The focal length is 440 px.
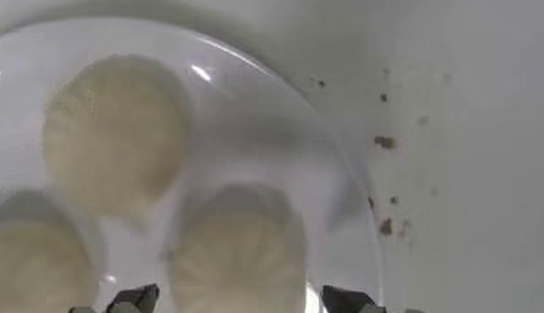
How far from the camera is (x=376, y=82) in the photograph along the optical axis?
300mm

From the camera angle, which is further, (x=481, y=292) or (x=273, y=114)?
(x=481, y=292)

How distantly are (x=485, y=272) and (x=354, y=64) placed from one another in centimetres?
16.6

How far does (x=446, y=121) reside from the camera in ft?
1.02

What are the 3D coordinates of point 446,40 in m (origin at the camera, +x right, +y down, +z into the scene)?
(0.114, -0.076, 0.313)

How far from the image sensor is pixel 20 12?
9.89 inches

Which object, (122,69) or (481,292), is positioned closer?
(122,69)

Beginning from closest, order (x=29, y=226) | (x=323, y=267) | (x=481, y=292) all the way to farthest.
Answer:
(x=29, y=226), (x=323, y=267), (x=481, y=292)

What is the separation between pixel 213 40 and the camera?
26.2 cm

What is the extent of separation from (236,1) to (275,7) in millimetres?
25

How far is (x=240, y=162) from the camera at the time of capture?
26.8 cm

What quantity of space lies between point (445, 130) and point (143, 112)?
0.649 ft

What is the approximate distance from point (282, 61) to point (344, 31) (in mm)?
46

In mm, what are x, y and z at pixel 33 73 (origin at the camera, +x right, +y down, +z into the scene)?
(-135, -47, 239)

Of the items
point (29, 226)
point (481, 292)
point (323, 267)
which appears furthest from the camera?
point (481, 292)

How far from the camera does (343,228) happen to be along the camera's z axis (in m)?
0.27

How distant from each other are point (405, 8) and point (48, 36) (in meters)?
0.22

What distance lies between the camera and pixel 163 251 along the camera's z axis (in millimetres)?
256

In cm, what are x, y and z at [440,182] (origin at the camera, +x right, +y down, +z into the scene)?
(11.1, 1.8, 30.6)

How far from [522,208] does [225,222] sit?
0.674 ft

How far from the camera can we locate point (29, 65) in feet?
0.78

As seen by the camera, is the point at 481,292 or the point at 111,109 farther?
the point at 481,292

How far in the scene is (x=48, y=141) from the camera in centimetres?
24.3
